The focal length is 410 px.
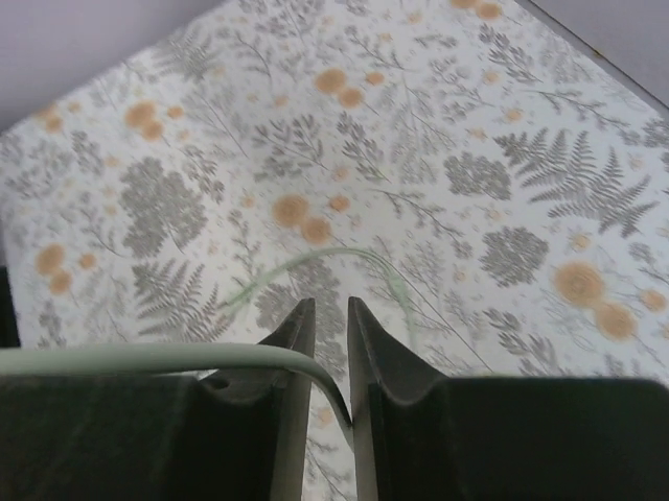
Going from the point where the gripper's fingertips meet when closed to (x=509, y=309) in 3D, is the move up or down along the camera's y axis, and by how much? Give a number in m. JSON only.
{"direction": "down", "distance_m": 0.029}

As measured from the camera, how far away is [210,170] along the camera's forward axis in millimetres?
493

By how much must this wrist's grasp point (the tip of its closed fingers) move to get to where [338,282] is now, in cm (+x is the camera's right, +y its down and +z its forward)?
(0.5, 0.8, 25.7)

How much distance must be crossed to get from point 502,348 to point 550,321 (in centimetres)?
4.8

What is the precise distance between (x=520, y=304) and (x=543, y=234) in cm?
7.3

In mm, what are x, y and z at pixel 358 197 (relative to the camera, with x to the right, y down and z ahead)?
(24, -61, 437)

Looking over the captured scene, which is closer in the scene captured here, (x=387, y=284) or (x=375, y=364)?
(x=375, y=364)

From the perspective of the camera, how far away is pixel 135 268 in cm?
46.1

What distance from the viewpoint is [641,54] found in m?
0.421

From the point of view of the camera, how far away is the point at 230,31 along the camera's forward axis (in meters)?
0.582

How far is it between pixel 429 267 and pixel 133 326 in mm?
314

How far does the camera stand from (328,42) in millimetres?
534

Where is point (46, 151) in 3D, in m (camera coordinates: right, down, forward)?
(-0.402, -0.144, 0.566)

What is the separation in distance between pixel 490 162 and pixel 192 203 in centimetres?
33.4

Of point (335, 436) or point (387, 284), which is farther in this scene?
point (387, 284)

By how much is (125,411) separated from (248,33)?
638 millimetres

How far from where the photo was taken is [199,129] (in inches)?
20.53

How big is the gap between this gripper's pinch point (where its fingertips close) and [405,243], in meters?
0.269

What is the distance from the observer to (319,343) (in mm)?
387

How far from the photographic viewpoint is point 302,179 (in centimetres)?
46.0

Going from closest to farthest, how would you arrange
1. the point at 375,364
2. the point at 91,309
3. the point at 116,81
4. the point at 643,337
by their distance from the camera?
the point at 375,364 < the point at 643,337 < the point at 91,309 < the point at 116,81

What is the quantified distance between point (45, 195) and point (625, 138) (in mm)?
682

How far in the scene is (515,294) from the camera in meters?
0.367

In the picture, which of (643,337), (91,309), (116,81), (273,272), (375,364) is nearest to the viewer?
(375,364)

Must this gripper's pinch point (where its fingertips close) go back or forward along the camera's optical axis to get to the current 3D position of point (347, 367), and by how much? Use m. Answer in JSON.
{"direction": "forward", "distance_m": 0.224}

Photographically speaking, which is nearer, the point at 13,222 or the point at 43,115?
the point at 13,222

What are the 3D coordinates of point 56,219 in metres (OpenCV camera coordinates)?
(-0.351, -0.045, 0.514)
